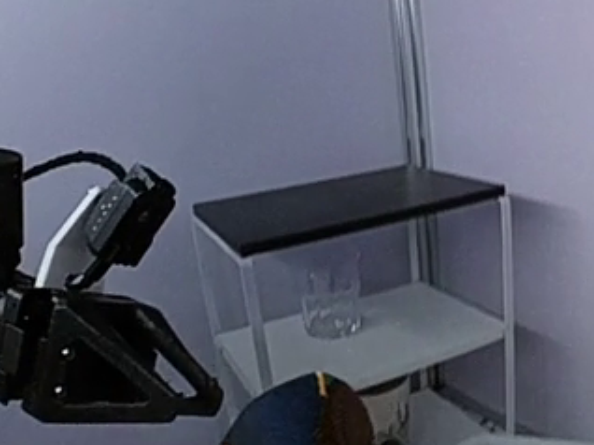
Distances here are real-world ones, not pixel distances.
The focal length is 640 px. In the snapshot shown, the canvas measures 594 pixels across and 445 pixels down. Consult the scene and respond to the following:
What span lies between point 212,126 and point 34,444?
465 millimetres

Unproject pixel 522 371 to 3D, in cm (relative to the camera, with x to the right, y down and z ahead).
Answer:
(30.6, 21.2, 83.2)

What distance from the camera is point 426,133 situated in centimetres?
90.1

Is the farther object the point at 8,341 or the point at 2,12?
the point at 2,12

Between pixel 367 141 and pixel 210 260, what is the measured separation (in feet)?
0.94

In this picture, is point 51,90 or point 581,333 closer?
point 51,90

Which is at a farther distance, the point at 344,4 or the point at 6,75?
the point at 344,4

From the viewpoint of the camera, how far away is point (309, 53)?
817 millimetres

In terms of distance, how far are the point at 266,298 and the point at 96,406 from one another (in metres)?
0.51

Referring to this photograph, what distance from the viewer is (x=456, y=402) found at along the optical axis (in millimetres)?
901

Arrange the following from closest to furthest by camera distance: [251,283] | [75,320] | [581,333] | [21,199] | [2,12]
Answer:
[75,320] → [21,199] → [251,283] → [2,12] → [581,333]

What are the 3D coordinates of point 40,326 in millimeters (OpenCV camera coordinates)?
(-136, 57, 318)

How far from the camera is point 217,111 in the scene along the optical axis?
0.77m

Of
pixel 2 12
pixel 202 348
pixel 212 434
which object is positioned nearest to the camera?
pixel 2 12

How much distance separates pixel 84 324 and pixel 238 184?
506mm

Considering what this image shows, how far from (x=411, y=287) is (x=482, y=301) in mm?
104

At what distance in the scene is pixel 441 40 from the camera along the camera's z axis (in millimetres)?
825

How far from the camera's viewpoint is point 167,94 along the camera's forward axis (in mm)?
736

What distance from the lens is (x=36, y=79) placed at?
0.66 metres

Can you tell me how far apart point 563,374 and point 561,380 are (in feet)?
0.04

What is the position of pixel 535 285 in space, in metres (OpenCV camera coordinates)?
(0.301, 0.085, 0.774)

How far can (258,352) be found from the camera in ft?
1.89

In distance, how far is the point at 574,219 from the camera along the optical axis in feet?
2.28
